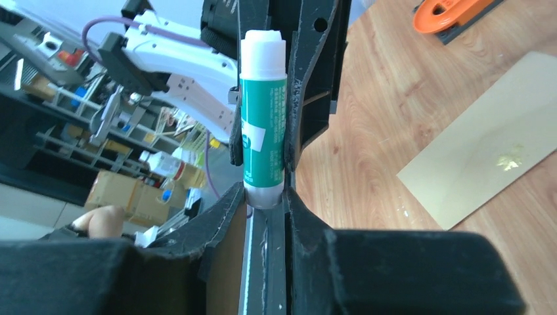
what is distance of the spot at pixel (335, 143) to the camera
Approximately 21.8 inches.

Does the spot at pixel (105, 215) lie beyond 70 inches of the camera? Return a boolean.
false

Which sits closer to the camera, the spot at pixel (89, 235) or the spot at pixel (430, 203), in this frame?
The spot at pixel (430, 203), by the look of it.

